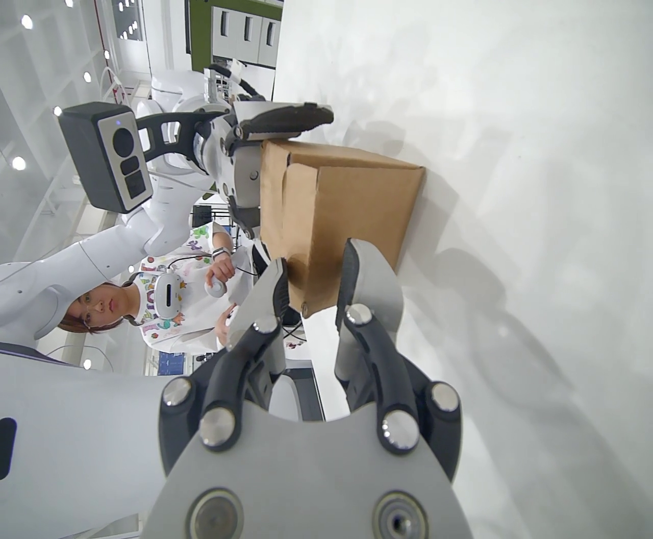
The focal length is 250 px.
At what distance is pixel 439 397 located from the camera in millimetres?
64

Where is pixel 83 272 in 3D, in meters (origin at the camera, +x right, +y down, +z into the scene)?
(-0.440, 0.040, 0.415)

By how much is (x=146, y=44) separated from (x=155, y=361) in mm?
5978

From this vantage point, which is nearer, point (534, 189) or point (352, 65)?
point (534, 189)

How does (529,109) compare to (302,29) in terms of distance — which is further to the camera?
(302,29)

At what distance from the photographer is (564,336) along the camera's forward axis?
0.262 ft

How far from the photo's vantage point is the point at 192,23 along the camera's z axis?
1.832 ft

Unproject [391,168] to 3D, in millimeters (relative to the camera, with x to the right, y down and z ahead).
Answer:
(35, -43, 125)

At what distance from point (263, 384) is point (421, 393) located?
5.0 cm

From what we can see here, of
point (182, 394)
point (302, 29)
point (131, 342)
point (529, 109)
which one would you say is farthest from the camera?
point (131, 342)

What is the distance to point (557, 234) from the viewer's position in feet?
0.267

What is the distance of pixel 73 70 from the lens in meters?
3.638

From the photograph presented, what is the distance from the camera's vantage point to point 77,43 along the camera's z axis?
3.536 m

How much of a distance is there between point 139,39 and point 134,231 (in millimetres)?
6243

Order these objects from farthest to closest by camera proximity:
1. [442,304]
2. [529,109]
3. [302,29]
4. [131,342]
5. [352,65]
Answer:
1. [131,342]
2. [302,29]
3. [352,65]
4. [442,304]
5. [529,109]

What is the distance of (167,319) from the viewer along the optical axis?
0.802 metres

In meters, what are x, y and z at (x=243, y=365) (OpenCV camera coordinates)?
(-0.024, 0.034, 0.071)

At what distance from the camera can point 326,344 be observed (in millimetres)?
316

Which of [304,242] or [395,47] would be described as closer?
[304,242]

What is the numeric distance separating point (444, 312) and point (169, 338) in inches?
37.61

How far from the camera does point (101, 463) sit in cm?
28.9

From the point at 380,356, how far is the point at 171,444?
0.061 meters

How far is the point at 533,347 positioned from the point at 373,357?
0.070 metres
